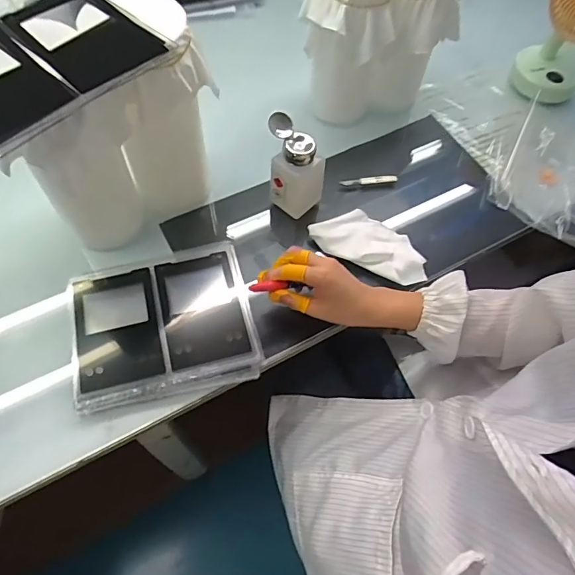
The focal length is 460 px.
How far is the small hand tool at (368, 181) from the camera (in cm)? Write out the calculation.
Opposite edges: (339, 183), (397, 179)
Real span across the view ≈ 8.3 cm
Span in the image = √((397 − 339)² + (183 − 179)²) = 58 px
Distance from the camera = focal length × real span / span in the image = 460 × 8.3 / 58 = 65.8 cm
